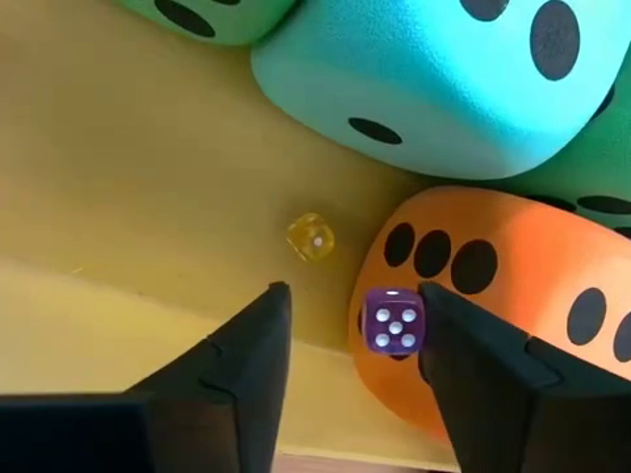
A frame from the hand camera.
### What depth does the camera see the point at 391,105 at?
It's 10 centimetres away.

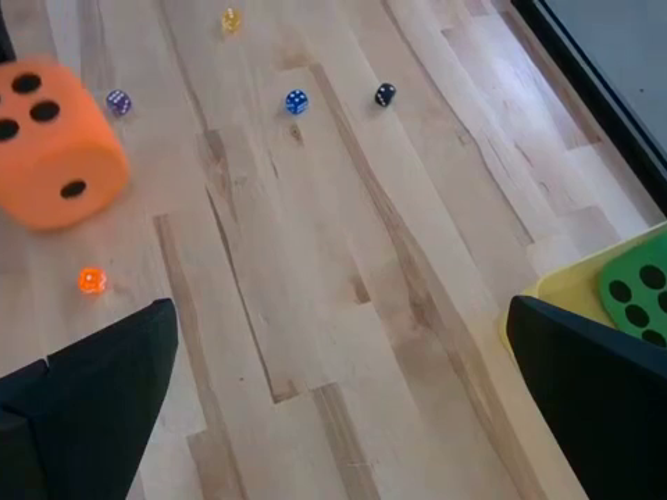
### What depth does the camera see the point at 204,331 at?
It's 30 centimetres away.

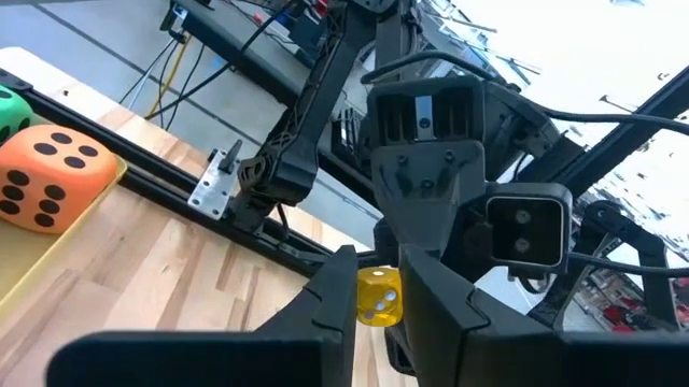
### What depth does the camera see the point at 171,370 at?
It's 4 centimetres away.

